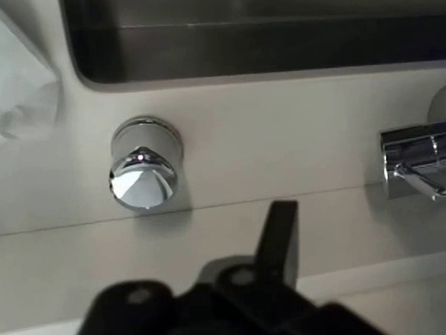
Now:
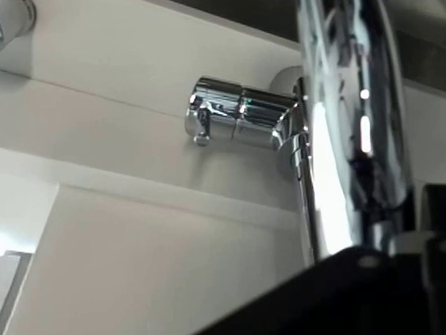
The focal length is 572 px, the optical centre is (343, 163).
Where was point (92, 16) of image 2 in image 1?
[236, 118]
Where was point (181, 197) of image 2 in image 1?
[406, 269]
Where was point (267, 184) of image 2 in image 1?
out of view
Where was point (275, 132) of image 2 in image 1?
out of view
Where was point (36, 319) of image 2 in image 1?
out of view
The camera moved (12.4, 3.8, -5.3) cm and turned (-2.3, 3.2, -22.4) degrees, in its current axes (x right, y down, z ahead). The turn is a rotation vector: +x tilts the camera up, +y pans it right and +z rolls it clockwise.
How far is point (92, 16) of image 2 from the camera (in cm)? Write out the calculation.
In image 1: (236, 118)
Lens distortion: small
Without the rotation = (236, 118) rotated by (2.3, -3.2, 22.4) degrees = (233, 50)
Disparity in x = 233 - 92 = 141 px
Pixels from centre = 233 - 343 = -110 px
Depth = (focal length × move right - pixels from centre × move ahead) / disparity = (572 × 12.4 - (-110) × (-5.3)) / 141 = (7092.8 - 583) / 141 = 6509.8 / 141 = 46.2 cm
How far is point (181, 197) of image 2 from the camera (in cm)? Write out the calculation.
In image 1: (406, 269)
Lens distortion: small
Without the rotation = (406, 269) rotated by (2.3, -3.2, 22.4) degrees = (334, 255)
Disparity in x = 334 - 181 = 153 px
Pixels from centre = 334 - 343 = -9 px
Depth = (focal length × move right - pixels from centre × move ahead) / disparity = (572 × 12.4 - (-9) × (-5.3)) / 153 = (7092.8 - 47.7) / 153 = 7045.1 / 153 = 46.0 cm
